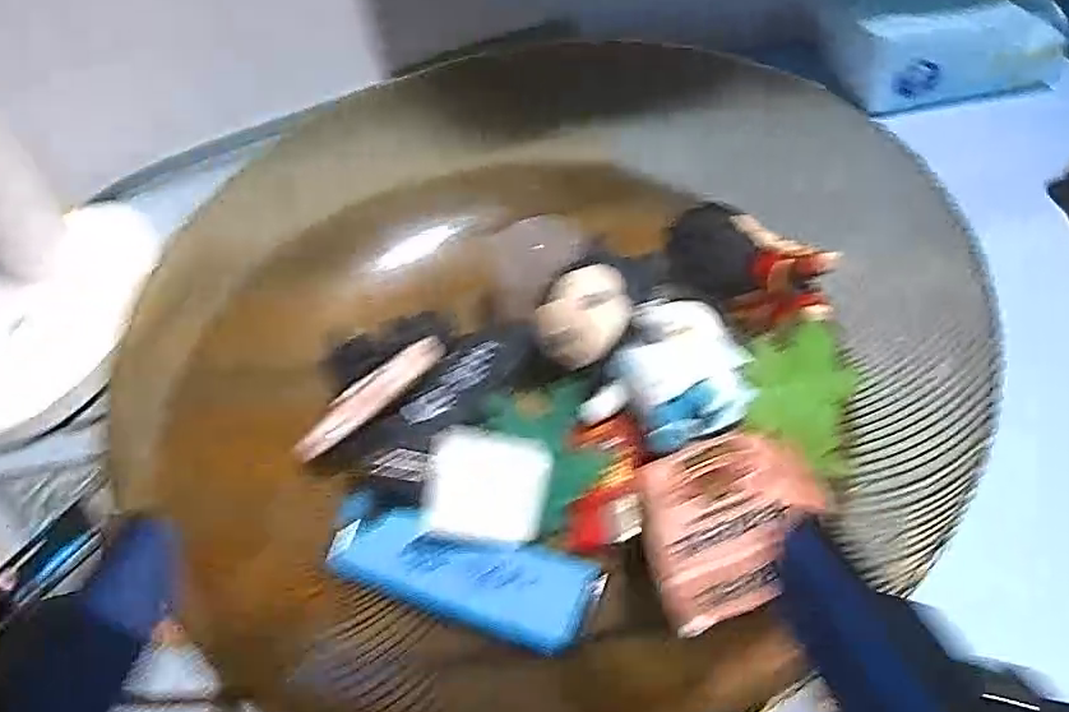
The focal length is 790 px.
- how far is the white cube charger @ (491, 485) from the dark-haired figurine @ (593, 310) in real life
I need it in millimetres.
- 66 millimetres.
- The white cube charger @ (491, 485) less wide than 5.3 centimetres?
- Yes.
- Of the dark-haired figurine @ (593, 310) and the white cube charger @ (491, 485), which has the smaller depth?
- The white cube charger.
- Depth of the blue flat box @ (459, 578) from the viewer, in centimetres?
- 21 centimetres.
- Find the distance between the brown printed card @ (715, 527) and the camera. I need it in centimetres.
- 19 centimetres.
